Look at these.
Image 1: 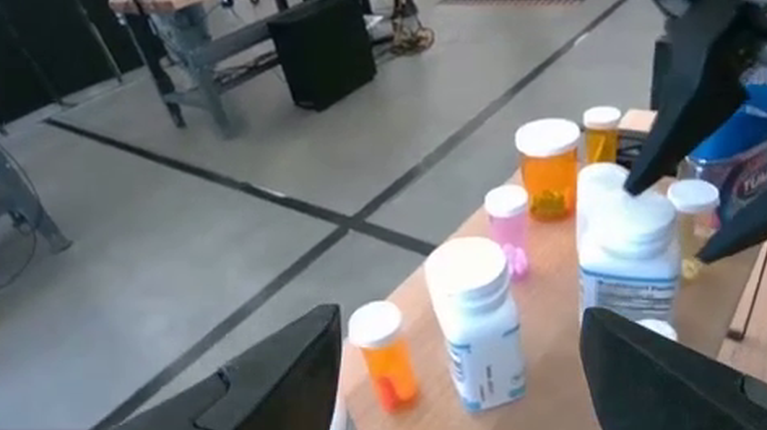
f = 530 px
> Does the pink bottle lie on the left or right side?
right
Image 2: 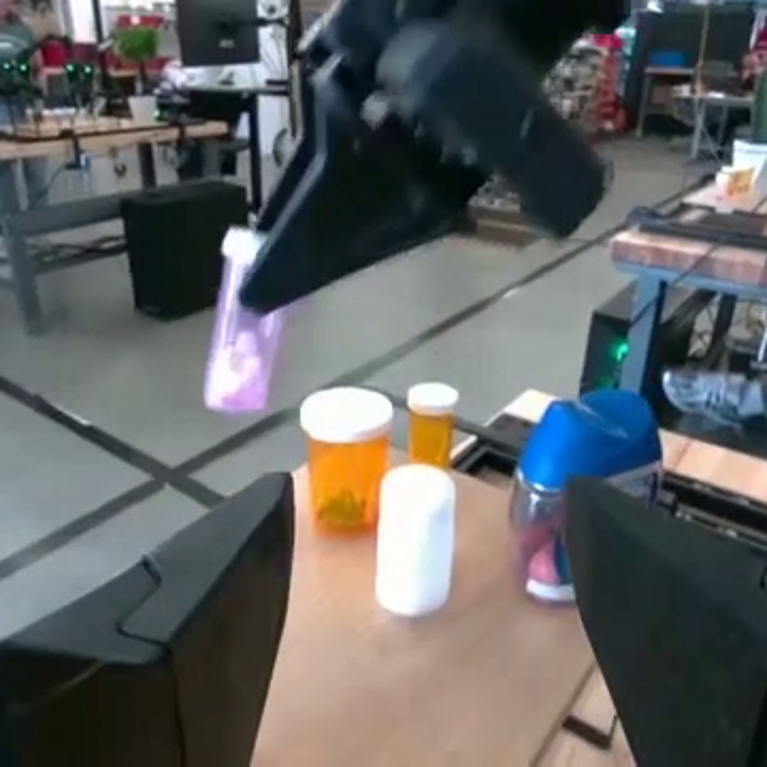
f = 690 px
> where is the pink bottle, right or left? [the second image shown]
left
